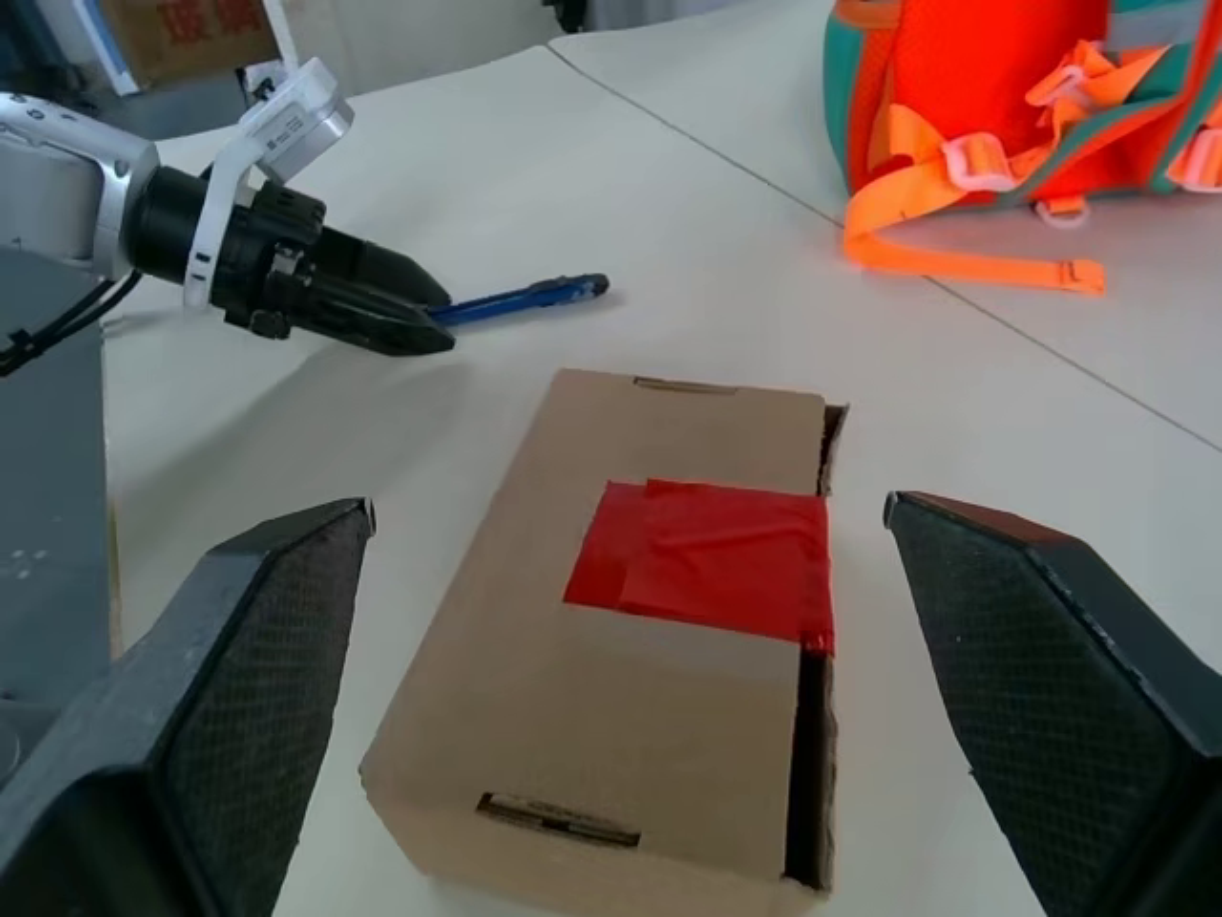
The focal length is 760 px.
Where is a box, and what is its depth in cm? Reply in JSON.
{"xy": [575, 759], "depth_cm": 15.2}
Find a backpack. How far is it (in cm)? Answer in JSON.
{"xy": [961, 104], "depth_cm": 37.5}
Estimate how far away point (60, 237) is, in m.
0.296
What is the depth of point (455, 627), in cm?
18.2
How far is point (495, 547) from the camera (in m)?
0.200
